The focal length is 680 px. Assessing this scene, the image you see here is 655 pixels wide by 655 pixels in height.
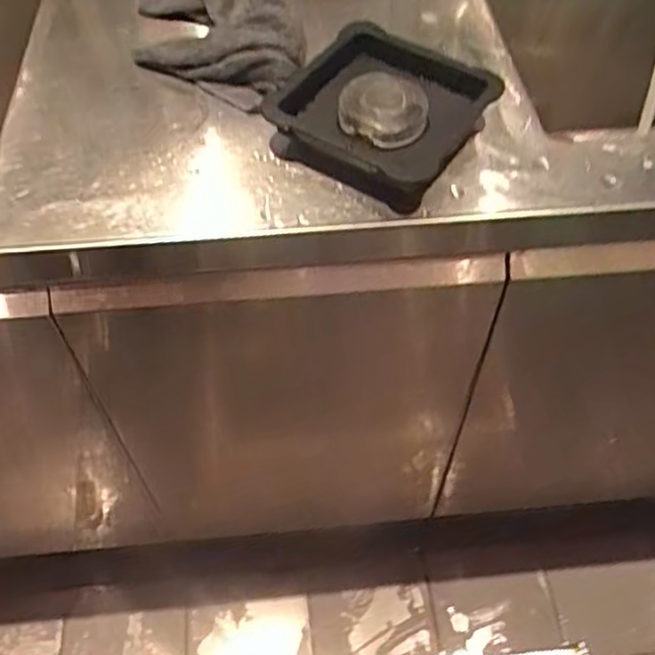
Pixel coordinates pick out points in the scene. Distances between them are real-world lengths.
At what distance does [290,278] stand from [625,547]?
2.957ft

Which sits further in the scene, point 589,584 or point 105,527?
point 589,584

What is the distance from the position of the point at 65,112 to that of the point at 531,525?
3.124 ft

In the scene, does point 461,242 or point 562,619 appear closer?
point 461,242

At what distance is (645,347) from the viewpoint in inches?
45.89

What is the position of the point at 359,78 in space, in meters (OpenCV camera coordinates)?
(0.027, -0.216, 0.590)

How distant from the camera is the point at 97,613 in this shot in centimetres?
113.3

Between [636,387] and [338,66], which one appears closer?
[338,66]

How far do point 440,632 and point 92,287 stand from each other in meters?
0.803

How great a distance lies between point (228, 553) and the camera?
114.5cm

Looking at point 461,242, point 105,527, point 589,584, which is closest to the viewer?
point 461,242

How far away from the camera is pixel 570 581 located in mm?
1129

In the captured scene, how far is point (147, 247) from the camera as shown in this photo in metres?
0.511

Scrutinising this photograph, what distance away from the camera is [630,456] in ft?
3.956

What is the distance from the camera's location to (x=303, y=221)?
1.733 ft

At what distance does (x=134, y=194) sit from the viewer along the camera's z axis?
0.547 m

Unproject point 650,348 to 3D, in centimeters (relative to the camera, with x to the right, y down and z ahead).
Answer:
(55.1, 3.6, 116.3)

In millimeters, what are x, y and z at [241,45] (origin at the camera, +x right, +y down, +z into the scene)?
(-79, -258, 623)

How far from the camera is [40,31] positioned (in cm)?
72.9

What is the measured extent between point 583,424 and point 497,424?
15.4 centimetres

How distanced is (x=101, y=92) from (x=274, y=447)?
67.7 centimetres

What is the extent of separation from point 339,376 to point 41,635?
62.4 cm

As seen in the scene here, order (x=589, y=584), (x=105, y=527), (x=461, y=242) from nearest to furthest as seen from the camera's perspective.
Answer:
(x=461, y=242)
(x=105, y=527)
(x=589, y=584)
